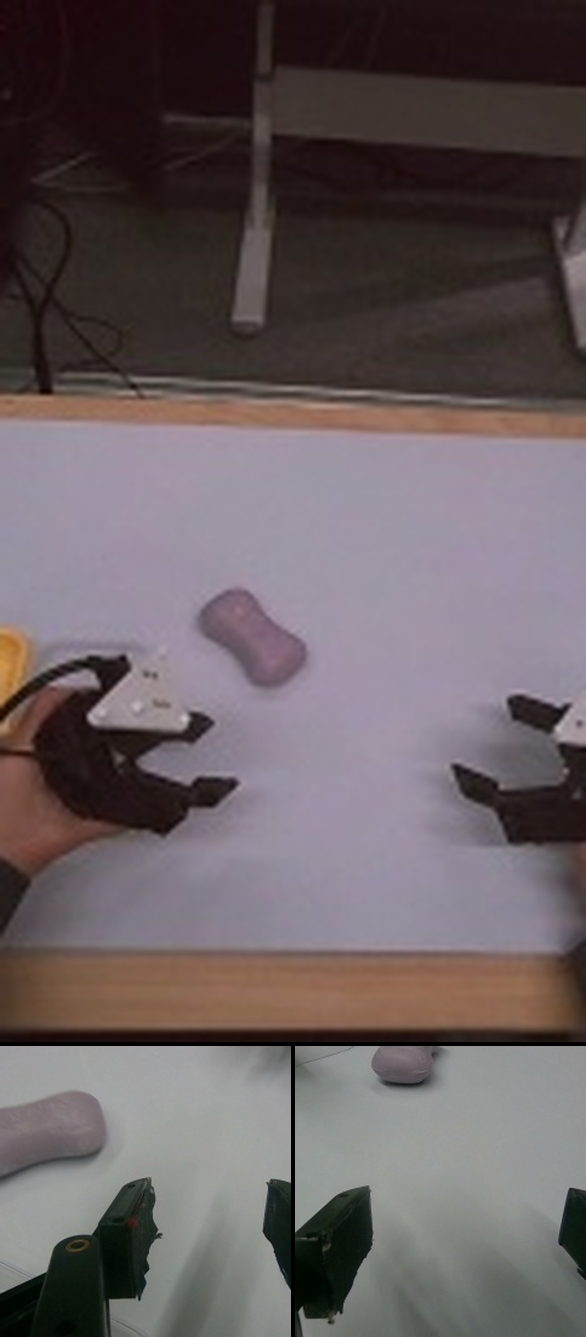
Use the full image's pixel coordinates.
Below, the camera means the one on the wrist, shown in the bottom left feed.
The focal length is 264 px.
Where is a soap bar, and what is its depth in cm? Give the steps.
Location: (28, 1133)
Edges: (21, 1105), (36, 1164)
Apparent size = sqrt((36 - 21)**2 + (1164 - 1105)**2) = 61 px
Actual size ~ 3.9 cm
Distance = focal length * actual size / apparent size = 264 * 3.9 / 61 = 16.9 cm
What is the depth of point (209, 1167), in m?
0.185
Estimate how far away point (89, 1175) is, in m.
0.181
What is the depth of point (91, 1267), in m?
0.063
